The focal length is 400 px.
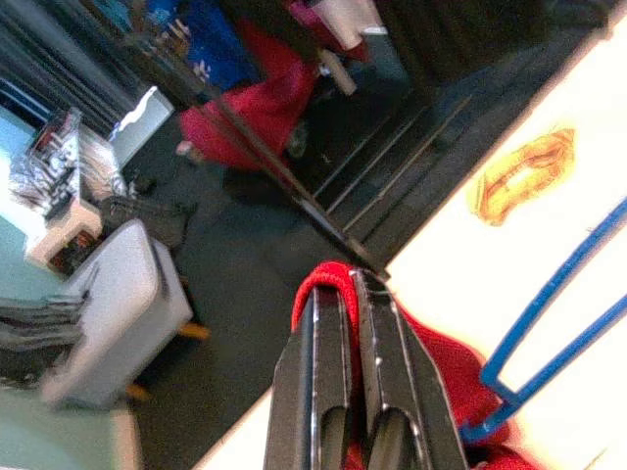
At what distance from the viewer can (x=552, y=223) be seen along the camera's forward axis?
0.973 m

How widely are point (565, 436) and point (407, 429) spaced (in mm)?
913

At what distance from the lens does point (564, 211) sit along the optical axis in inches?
38.30

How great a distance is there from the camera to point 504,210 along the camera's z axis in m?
1.062

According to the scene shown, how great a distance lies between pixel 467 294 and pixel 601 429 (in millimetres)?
365

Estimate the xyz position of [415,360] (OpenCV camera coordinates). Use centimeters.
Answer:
(1.8, 2.3, 7.4)

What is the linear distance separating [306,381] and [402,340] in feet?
0.068

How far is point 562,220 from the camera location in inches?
37.84

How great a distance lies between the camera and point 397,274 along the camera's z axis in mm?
1139

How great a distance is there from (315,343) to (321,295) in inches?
0.55

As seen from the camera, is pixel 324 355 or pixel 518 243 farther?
pixel 518 243

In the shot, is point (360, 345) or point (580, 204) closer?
point (360, 345)

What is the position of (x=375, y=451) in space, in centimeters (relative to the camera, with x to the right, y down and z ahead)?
(1.0, 3.6, 6.5)

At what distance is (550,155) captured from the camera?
3.524 ft

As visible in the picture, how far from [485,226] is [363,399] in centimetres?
109.5

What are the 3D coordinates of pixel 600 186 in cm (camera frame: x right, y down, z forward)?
(68.7, -11.5, 95.6)

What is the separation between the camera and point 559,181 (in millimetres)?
1021

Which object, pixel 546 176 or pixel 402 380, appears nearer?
pixel 402 380

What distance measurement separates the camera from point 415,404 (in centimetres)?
6.6

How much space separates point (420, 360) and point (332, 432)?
2.1 cm

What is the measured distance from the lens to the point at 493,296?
0.957 meters
